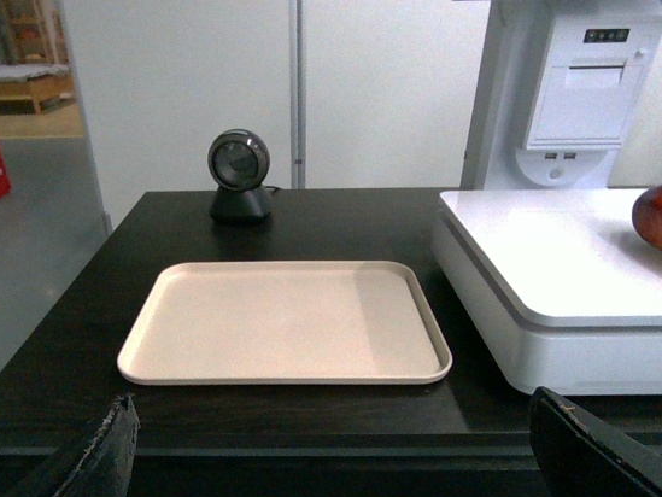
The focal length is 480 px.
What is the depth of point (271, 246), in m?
0.67
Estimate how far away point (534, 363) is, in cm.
36.9
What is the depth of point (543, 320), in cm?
35.4
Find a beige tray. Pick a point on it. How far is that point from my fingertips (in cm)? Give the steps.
Where the fingertips would meet: pixel (330, 408), depth ≈ 10.0 cm
Beige tray: pixel (242, 322), depth ≈ 50.8 cm
Ahead = object depth - fingertip depth = 50.8 - 10.0 = 40.8 cm
Right of the fingertips ≈ -5.6 cm
Down from the fingertips ≈ 0.2 cm
Total distance = √(ahead² + right² + down²) = √(40.8² + (-5.6)² + 0.2²) = 41.2 cm
